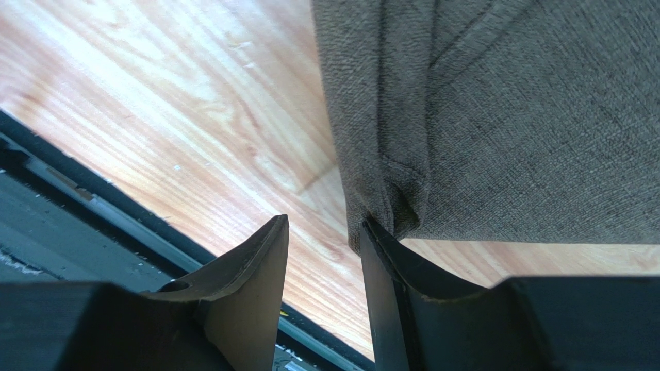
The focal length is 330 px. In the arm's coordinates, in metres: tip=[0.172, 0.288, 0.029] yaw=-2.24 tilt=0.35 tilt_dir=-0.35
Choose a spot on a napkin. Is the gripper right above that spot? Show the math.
Napkin: pixel (504, 116)
Going straight down, the gripper lands at: (329, 201)
Offset right in the picture ≈ 0.070 m
Offset up in the picture ≈ 0.047 m
Picture right, in the arm's axes = (cos(yaw), sin(yaw)) = (cos(-2.24), sin(-2.24)) = (-0.620, -0.784)
Picture up, in the arm's axes = (-sin(yaw), cos(yaw)) = (0.784, -0.620)
Move = offset right * picture right + offset up * picture up = 0.070 * (-0.620, -0.784) + 0.047 * (0.784, -0.620) = (-0.007, -0.084) m
New position = tip + move = (0.172, 0.288) + (-0.007, -0.084) = (0.165, 0.204) m
Length of the move = sqrt((-0.007)^2 + (-0.084)^2) = 0.084 m
Lined up (within 0.02 m)? 0.084 >= 0.02, so no
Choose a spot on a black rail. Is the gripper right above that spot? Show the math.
Black rail: pixel (78, 201)
Going straight down, the gripper lands at: (329, 201)
Offset right in the picture ≈ -0.150 m
Offset up in the picture ≈ -0.014 m
Picture right, in the arm's axes = (cos(yaw), sin(yaw)) = (cos(-2.24), sin(-2.24)) = (-0.620, -0.784)
Picture up, in the arm's axes = (-sin(yaw), cos(yaw)) = (0.784, -0.620)
Move = offset right * picture right + offset up * picture up = -0.150 * (-0.620, -0.784) + (-0.014) * (0.784, -0.620) = (0.082, 0.126) m
New position = tip + move = (0.172, 0.288) + (0.082, 0.126) = (0.254, 0.414) m
Length of the move = sqrt(0.082^2 + 0.126^2) = 0.150 m
Lined up (within 0.02 m)? 0.150 >= 0.02, so no
